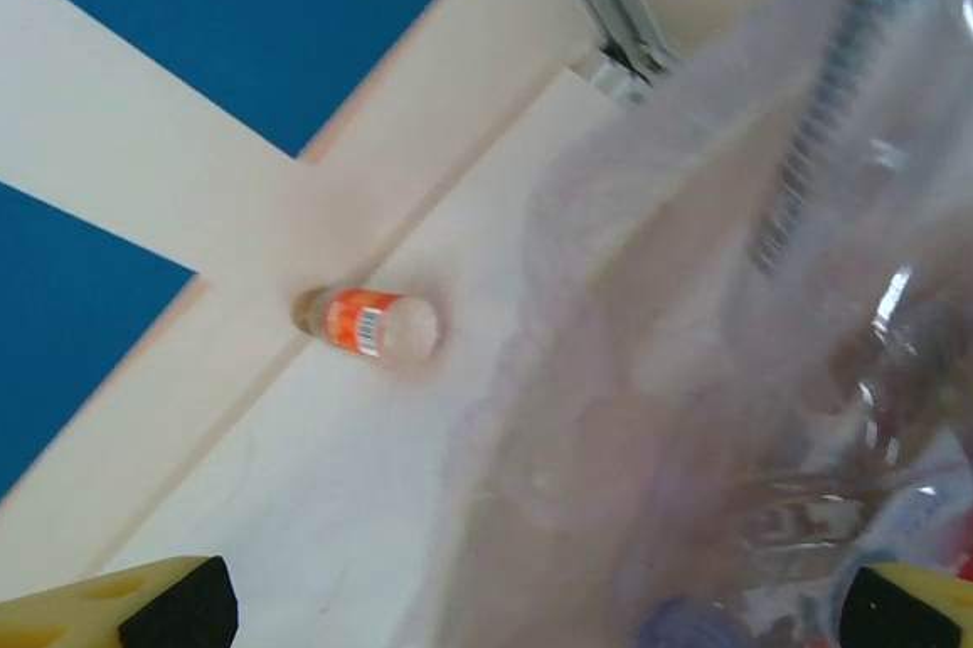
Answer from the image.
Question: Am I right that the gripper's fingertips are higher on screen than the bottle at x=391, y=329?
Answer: No

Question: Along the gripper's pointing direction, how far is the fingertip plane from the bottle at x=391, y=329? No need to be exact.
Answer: Around 389 mm

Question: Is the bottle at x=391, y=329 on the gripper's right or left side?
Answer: Left

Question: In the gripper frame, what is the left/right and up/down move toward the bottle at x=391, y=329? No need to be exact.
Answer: Left: 110 mm / down: 137 mm

